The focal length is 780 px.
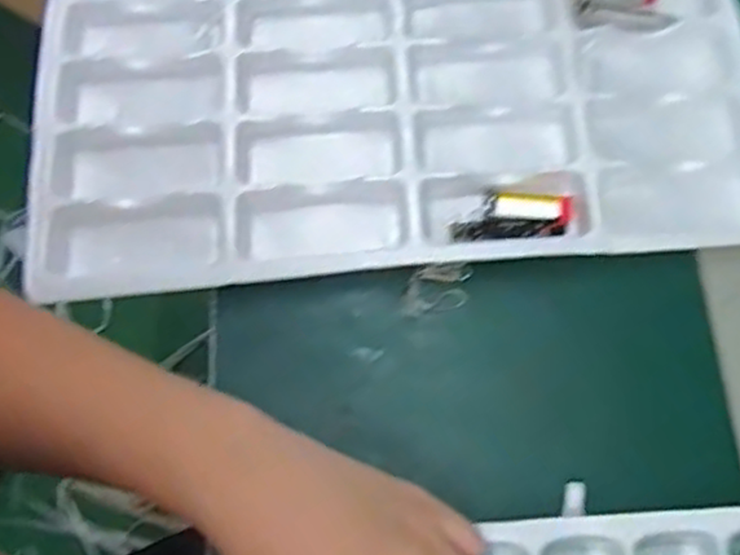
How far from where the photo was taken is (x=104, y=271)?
47.5cm

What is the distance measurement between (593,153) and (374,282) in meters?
0.159

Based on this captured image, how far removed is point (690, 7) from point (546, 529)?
357 mm

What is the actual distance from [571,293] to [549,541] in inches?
5.43

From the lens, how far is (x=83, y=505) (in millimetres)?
1187

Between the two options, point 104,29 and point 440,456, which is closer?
point 440,456

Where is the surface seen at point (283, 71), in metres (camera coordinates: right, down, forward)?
(-0.057, -0.138, 0.515)

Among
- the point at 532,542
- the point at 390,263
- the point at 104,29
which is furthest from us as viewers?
the point at 104,29

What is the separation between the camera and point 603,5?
0.515 metres

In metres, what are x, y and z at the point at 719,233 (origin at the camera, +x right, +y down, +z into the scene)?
(0.213, -0.027, 0.461)

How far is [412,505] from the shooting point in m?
0.378

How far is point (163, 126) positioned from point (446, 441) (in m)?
0.263

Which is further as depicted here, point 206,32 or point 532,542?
point 206,32

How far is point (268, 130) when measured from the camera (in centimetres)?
49.9

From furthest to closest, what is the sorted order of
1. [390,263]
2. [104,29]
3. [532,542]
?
[104,29] > [390,263] > [532,542]

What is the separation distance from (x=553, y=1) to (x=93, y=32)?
0.310 metres

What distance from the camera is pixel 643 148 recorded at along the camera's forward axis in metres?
0.485

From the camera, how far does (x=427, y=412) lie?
1.497 ft

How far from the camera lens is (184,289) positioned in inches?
18.30

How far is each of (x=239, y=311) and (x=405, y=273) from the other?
0.101m

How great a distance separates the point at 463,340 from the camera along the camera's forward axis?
0.465 meters

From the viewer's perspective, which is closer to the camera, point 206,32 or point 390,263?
point 390,263

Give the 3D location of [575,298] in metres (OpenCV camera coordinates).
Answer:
(0.121, 0.012, 0.456)
